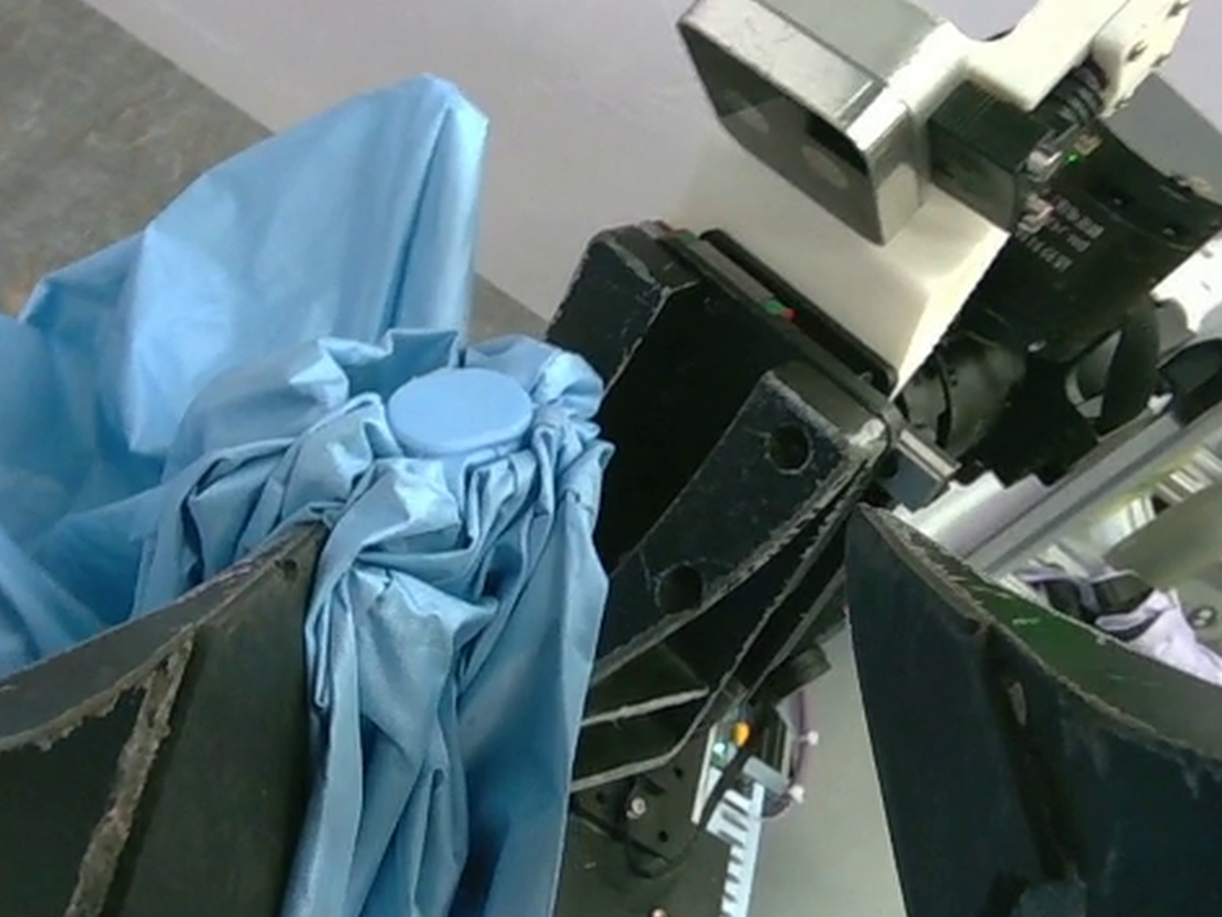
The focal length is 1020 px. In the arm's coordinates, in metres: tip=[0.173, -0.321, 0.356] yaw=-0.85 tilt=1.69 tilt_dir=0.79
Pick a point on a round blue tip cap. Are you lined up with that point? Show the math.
Round blue tip cap: pixel (451, 413)
Where the gripper would land if it went straight down: (594, 543)
Gap right in the image ≈ -0.025 m
Gap up in the image ≈ 0.014 m
Image right, in the arm's axes = (cos(yaw), sin(yaw)) = (cos(-0.85), sin(-0.85)) = (0.660, -0.751)
Image up, in the arm's axes = (-sin(yaw), cos(yaw)) = (0.751, 0.660)
Move = gap right * image right + gap up * image up = -0.025 * (0.660, -0.751) + 0.014 * (0.751, 0.660) = (-0.006, 0.028) m
New position = tip + move = (0.173, -0.321) + (-0.006, 0.028) = (0.167, -0.293) m
Length of the move = sqrt((-0.006)^2 + 0.028^2) = 0.029 m
Lined up (within 0.02 m)? 0.029 >= 0.02, so no
